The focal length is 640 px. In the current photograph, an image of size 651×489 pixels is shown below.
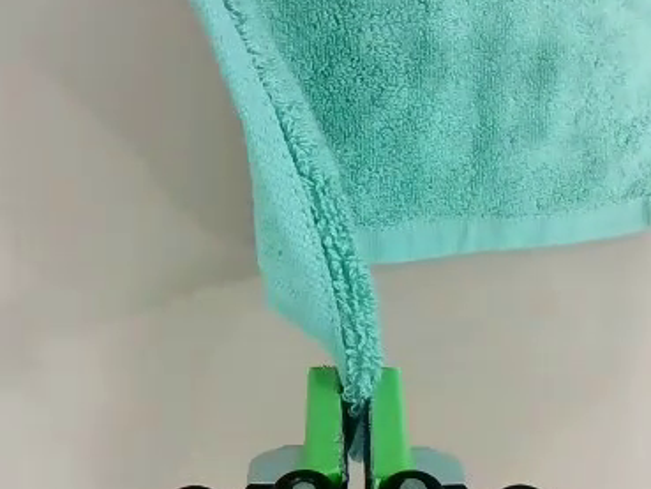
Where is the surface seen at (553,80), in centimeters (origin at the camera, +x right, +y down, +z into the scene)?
(9.9, -7.2, 26.0)

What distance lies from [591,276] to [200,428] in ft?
0.698

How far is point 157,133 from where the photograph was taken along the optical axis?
23.9cm

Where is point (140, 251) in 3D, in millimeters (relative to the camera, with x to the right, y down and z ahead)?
(-77, 3, 257)

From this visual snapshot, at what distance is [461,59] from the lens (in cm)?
24.9

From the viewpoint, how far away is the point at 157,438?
29.7 centimetres

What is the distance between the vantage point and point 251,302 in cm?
27.7

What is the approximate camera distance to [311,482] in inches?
4.05

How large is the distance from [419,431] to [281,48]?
8.23 inches

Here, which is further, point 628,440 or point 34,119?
point 628,440

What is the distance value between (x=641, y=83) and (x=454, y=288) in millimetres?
134

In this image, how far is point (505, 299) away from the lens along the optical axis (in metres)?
0.304

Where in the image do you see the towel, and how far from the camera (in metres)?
(473, 22), 0.243 metres

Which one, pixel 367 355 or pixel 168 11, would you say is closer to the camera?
pixel 367 355

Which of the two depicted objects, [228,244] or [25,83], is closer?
[25,83]

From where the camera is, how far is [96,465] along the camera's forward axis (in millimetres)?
296

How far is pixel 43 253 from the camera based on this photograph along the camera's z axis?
248 millimetres
